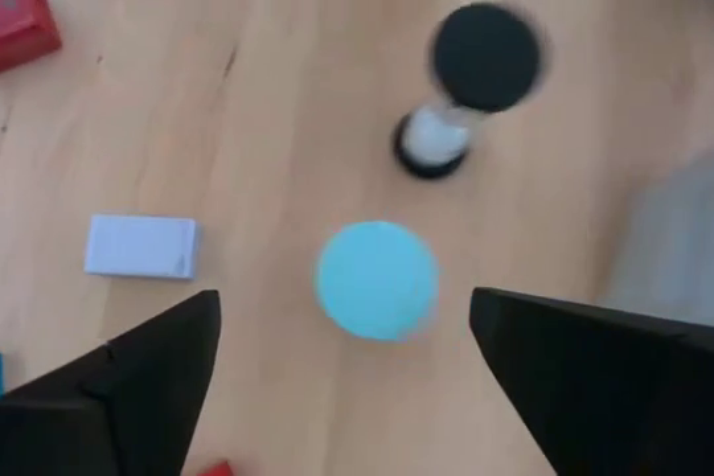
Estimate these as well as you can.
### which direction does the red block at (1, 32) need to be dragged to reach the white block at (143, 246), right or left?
right

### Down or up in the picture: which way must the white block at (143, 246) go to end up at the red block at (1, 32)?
up

